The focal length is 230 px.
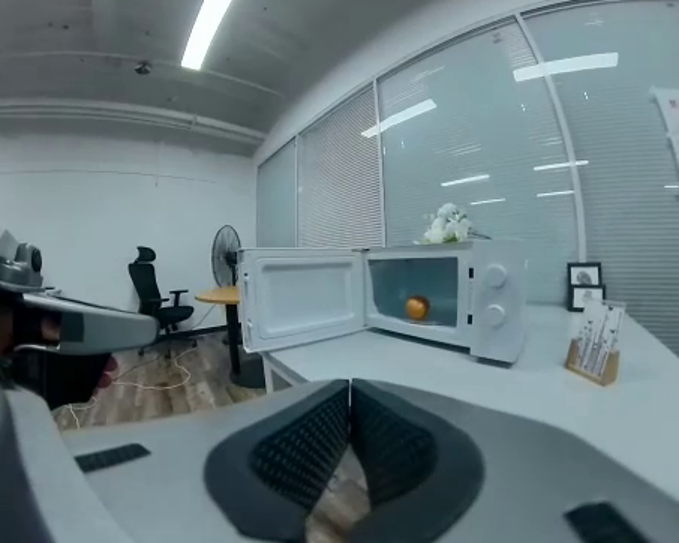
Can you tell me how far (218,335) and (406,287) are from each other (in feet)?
9.756

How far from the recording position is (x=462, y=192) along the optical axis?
3.509ft

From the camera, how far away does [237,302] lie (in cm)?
143.2

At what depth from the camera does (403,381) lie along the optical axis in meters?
0.377

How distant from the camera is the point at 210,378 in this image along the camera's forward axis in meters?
1.703

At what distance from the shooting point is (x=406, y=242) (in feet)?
4.423

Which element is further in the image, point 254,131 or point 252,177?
point 252,177

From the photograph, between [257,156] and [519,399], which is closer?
[519,399]

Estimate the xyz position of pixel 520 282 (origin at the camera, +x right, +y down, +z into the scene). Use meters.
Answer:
(0.332, 0.022, 0.346)

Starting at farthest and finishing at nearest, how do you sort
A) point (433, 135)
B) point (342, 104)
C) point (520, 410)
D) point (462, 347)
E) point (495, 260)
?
point (342, 104) → point (433, 135) → point (462, 347) → point (495, 260) → point (520, 410)

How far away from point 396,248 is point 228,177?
3127 mm

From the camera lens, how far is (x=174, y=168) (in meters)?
2.456

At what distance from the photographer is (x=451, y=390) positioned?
329mm

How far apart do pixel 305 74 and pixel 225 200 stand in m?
1.888

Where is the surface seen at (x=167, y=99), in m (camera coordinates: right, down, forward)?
(-2.232, -2.180, 2.081)

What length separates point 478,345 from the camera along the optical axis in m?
0.411

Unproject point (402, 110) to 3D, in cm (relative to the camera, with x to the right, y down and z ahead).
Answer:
(41.2, -107.7, 128.7)

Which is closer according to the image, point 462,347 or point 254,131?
point 462,347

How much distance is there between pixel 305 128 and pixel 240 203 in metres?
1.473

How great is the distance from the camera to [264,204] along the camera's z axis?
2.840 meters

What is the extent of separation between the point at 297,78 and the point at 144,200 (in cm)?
236.6

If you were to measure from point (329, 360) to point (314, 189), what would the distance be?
5.987 ft

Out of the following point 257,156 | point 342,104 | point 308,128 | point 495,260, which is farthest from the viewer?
point 257,156
